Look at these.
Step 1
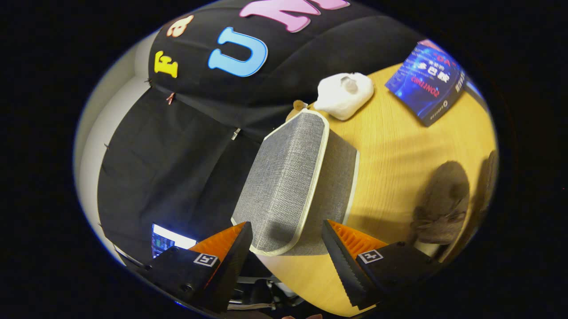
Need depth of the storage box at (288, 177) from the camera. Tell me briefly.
About 7.6 inches.
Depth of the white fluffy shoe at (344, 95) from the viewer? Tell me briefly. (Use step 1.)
That's 12.5 inches.
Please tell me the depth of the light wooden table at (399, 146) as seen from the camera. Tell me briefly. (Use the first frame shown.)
9.2 inches or so.
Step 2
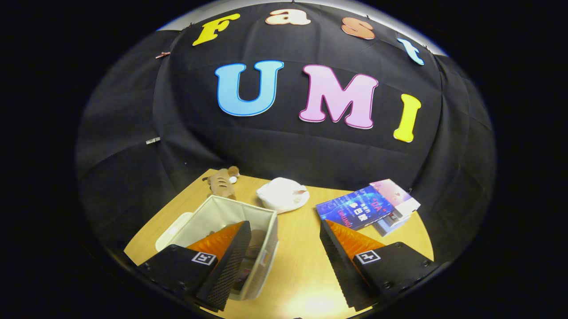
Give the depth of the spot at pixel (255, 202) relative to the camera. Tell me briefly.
It's roughly 22.0 inches from the lens.
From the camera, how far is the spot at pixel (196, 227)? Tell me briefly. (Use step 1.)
It's 32.7 inches away.
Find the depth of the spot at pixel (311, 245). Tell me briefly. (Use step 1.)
About 8.0 inches from the camera.
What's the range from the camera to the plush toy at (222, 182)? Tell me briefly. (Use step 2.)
Roughly 23.1 inches.
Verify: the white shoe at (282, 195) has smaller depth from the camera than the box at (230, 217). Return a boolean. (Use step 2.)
false
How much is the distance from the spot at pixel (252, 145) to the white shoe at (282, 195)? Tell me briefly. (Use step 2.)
~14.2 inches
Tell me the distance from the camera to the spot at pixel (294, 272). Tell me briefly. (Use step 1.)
About 10.8 inches from the camera.
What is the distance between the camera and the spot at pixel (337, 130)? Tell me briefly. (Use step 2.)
It's roughly 24.4 inches from the lens.
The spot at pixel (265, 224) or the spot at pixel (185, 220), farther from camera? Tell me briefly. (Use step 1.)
It's the spot at pixel (185, 220).
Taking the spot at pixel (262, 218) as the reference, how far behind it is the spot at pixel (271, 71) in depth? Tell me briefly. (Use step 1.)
14.5 inches.
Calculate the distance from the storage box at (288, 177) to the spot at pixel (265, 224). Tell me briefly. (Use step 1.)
Roughly 3.1 inches.
